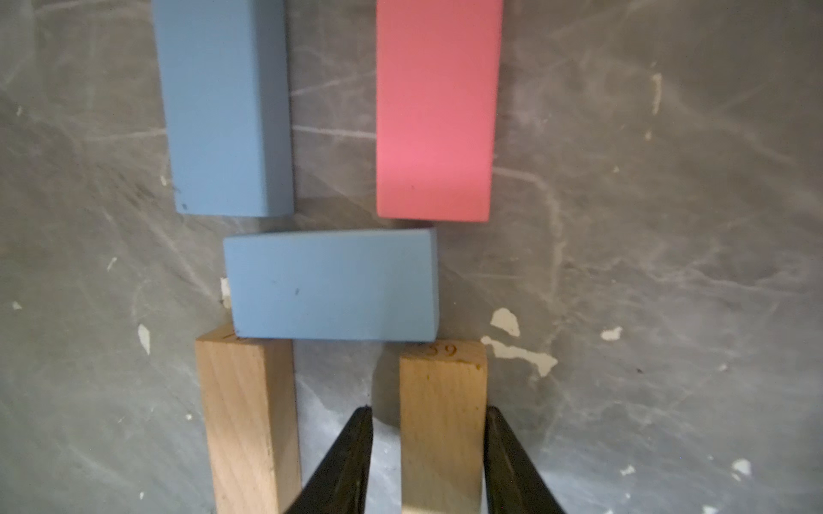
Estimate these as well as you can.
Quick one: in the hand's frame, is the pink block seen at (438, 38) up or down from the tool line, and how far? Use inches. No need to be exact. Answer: up by 4
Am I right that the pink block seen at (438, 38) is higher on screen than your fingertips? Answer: yes
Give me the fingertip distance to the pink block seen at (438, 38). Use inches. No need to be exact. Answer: 4
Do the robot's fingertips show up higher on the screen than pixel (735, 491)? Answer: yes
